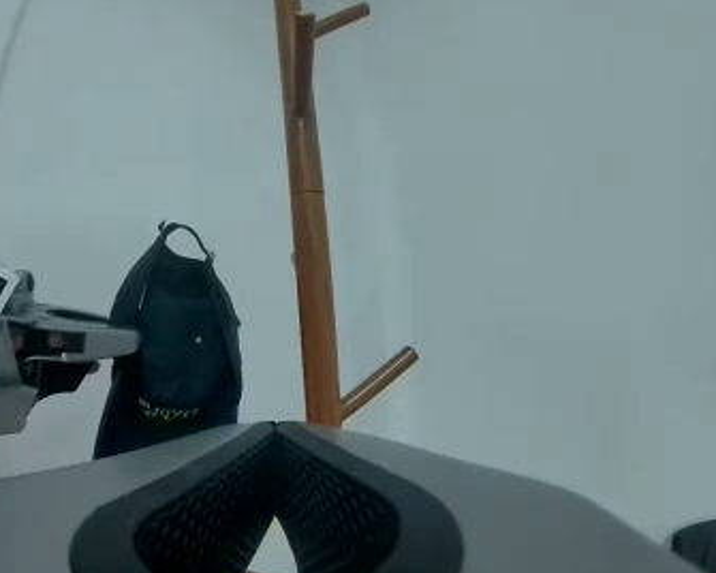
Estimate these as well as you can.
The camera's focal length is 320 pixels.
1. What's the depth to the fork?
I don't see any fork in this image.
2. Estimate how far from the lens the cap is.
28 cm
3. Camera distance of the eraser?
I can't spot any eraser.
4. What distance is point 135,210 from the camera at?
51 cm
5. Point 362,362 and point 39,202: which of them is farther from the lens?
Point 362,362
